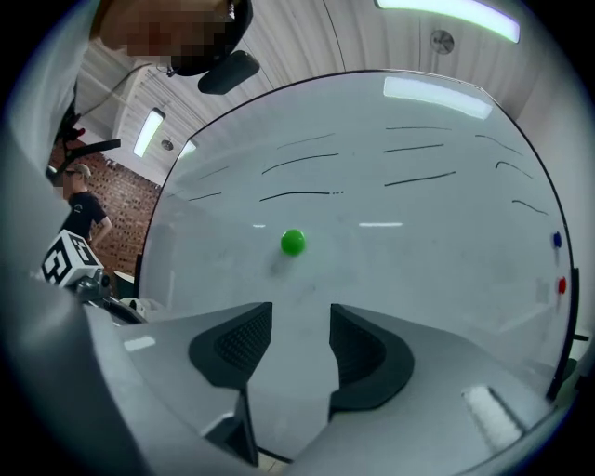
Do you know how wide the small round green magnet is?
Close to 1.0 inches.
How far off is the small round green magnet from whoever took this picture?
That's 5.5 inches.
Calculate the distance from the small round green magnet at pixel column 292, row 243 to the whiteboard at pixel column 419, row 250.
Approximately 4.8 inches.
